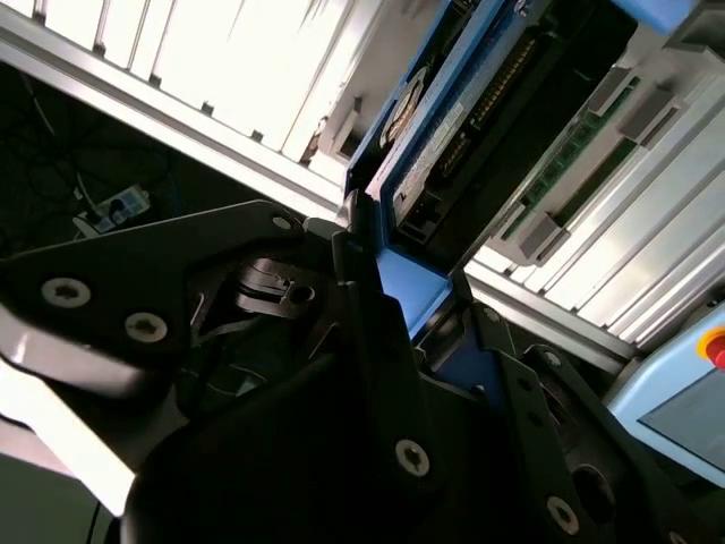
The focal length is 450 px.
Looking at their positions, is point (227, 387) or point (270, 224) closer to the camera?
point (270, 224)

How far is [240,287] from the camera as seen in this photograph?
0.103m

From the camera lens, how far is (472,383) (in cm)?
10.3

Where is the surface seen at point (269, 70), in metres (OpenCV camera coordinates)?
(-0.065, -0.140, 0.313)

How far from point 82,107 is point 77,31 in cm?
101.5

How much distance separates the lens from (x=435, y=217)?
0.423 feet

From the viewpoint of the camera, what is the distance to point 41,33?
301mm

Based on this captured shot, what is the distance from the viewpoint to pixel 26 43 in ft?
1.002

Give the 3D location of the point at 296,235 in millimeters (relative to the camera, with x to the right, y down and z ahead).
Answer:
(-16, -9, 111)

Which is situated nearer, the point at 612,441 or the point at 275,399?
the point at 275,399

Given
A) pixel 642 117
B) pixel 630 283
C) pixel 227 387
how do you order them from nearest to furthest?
pixel 642 117 → pixel 630 283 → pixel 227 387

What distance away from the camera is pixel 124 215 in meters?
1.268

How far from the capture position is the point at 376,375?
3.00 inches

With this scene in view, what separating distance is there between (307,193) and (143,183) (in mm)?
1050

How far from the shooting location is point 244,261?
9.8 centimetres

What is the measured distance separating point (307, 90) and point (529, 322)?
286mm

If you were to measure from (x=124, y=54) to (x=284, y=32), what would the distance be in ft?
0.375

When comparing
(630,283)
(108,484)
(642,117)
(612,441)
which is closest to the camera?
(108,484)

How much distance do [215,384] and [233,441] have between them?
1.641m

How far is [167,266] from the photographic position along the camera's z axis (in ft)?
0.265

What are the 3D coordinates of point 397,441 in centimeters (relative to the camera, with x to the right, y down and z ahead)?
(0.5, 2.6, 6.7)

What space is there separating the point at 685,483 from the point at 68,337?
2.359 m

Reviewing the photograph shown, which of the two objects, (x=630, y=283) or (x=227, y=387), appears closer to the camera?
(x=630, y=283)
